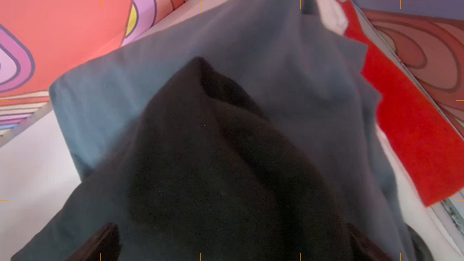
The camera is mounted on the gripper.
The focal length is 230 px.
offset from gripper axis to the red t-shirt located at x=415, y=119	14.2 cm right, then 0.1 cm up
